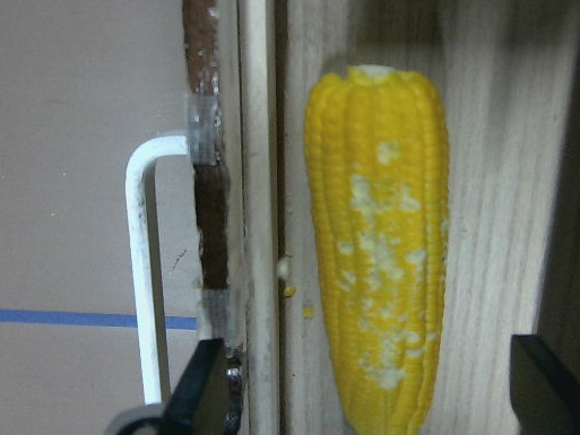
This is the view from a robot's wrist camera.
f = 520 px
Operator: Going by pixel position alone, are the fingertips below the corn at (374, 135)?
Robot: Yes.
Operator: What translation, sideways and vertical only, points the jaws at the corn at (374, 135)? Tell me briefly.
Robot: Jog 0.005m right and 0.066m up.
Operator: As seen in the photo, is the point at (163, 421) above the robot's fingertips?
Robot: No.
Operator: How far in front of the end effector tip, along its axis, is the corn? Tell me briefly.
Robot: Roughly 0.026m ahead of the tips.
